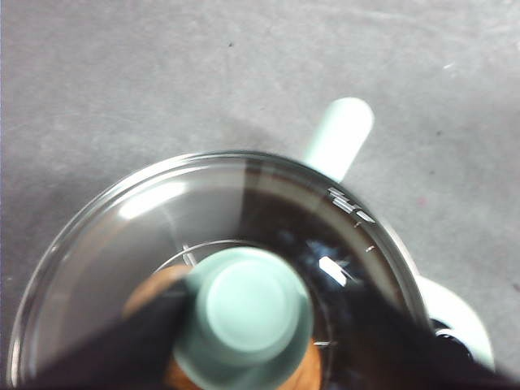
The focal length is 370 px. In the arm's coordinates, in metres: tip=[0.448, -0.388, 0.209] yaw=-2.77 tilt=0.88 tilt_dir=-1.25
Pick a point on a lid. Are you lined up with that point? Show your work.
Lid: at (188, 207)
Going straight down, the gripper lands at: (269, 283)
Gap right in the picture: about -0.036 m
Gap up in the picture: about 0.046 m
Picture right, in the arm's axes = (cos(yaw), sin(yaw)) = (cos(-2.77), sin(-2.77)) = (-0.932, -0.363)
Picture up, in the arm's axes = (-sin(yaw), cos(yaw)) = (0.363, -0.932)
Move = gap right * picture right + gap up * picture up = -0.036 * (-0.932, -0.363) + 0.046 * (0.363, -0.932) = (0.050, -0.030) m
New position = tip + move = (0.448, -0.388) + (0.050, -0.030) = (0.498, -0.418) m
Length of the move = sqrt(0.050^2 + (-0.030)^2) = 0.058 m
Lined up (within 0.02 m)? 0.058 >= 0.02, so no
